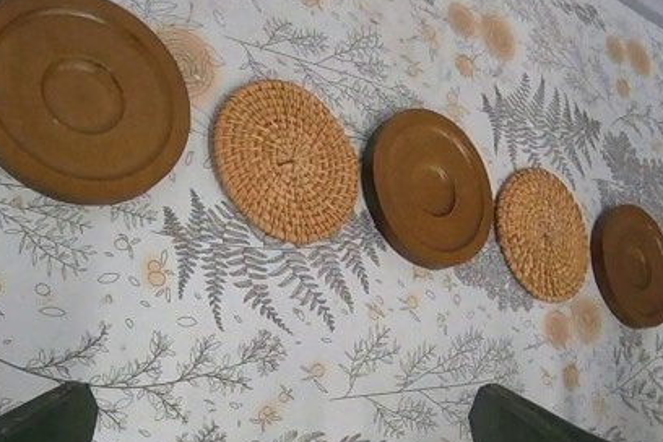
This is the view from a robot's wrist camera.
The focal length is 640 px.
Judging by the image, how wide do you think the woven coaster at (283,153) is?
9.8 centimetres.

Give me the depth of the dark brown coaster at (73,90).
30.8 centimetres.

